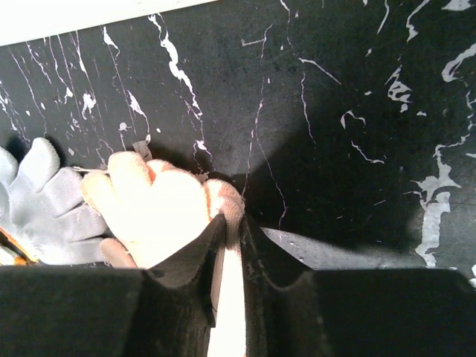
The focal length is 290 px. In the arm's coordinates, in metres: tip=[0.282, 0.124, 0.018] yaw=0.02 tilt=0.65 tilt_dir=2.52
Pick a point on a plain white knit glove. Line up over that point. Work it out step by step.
Plain white knit glove: at (47, 221)
Where the gripper would land: (239, 214)
Gap right in the picture ≈ -0.212 m
Gap up in the picture ≈ -0.080 m
Picture right, in the arm's axes = (cos(yaw), sin(yaw)) = (cos(0.02), sin(0.02)) = (1.000, 0.020)
Picture up, in the arm's axes = (-sin(yaw), cos(yaw)) = (-0.020, 1.000)
Move = gap right * picture right + gap up * picture up = -0.212 * (1.000, 0.020) + (-0.080) * (-0.020, 1.000) = (-0.210, -0.084) m
Goal = tip + move = (0.282, 0.124) + (-0.210, -0.084) = (0.072, 0.040) m
Length of the move = sqrt((-0.210)^2 + (-0.084)^2) = 0.226 m
Lined up already (within 0.02 m)? 0.226 >= 0.02, so no
